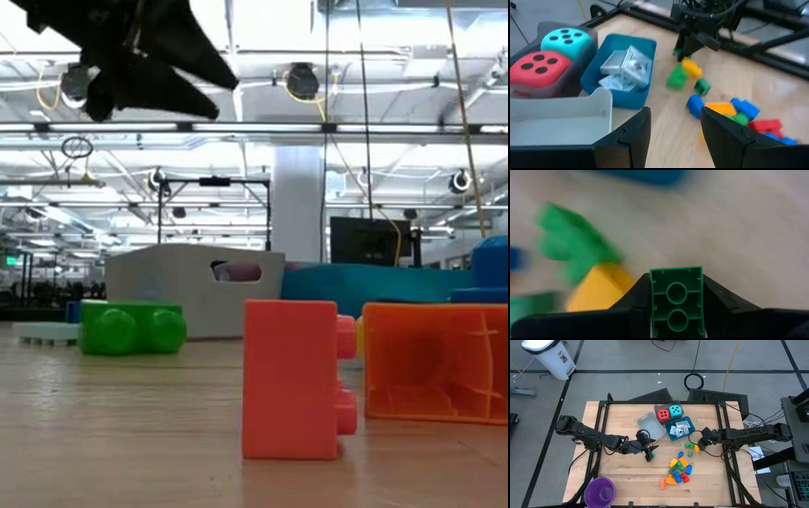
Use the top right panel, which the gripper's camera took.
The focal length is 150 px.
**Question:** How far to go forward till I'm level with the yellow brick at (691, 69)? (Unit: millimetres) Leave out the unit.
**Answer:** 292

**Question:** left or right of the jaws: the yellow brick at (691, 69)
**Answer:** right

